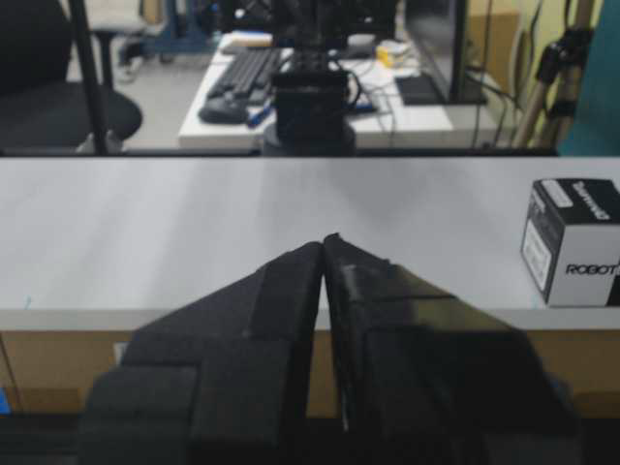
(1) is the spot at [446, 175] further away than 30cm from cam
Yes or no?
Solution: yes
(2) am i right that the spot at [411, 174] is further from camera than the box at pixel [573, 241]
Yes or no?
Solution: yes
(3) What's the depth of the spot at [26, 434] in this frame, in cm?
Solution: 41.5cm
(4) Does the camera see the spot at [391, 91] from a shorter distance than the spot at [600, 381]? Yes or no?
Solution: no
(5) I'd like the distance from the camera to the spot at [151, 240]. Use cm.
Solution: 43.7cm
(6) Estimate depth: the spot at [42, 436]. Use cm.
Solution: 41.3cm
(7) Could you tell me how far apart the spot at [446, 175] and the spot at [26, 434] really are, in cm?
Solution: 36.7cm
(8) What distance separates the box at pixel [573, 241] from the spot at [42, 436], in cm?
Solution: 35.1cm
